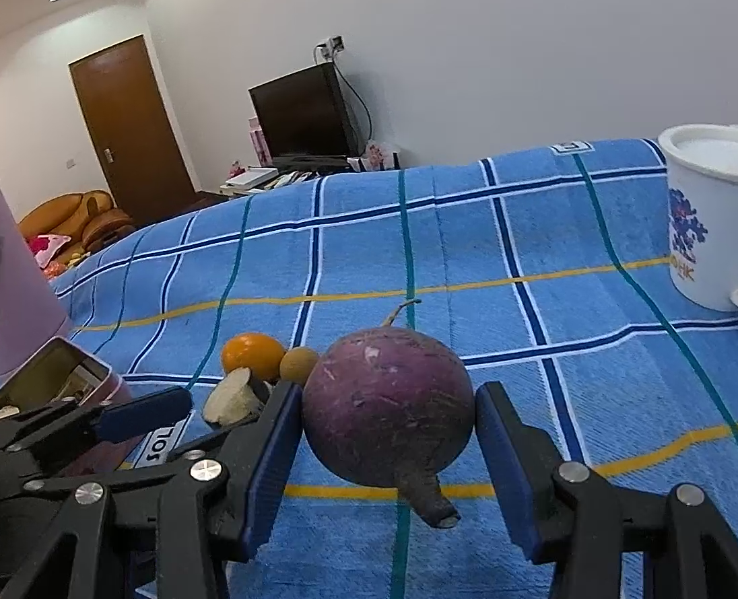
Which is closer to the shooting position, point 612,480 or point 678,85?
point 612,480

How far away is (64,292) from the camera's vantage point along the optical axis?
0.480 m

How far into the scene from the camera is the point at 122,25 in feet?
10.086

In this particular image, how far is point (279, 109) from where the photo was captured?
1.951 m

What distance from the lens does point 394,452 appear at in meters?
0.102

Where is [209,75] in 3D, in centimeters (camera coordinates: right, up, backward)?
(-124.6, 170.3, -267.7)

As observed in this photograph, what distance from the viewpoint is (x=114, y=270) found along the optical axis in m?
0.422

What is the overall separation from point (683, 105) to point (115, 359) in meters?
1.283

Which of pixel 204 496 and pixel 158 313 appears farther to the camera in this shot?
pixel 158 313

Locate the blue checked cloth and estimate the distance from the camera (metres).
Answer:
[584, 358], 0.195 metres

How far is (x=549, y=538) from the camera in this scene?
2.40 inches

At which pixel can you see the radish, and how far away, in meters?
[389, 404], 0.102 meters

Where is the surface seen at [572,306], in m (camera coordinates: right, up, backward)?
(0.126, -0.005, -0.235)

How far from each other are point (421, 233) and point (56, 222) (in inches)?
156.94

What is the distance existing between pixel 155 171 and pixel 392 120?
3.318 m

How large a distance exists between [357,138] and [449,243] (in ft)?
5.536

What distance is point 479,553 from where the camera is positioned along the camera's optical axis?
0.133 meters

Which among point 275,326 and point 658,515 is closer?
point 658,515

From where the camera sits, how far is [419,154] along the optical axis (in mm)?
1629
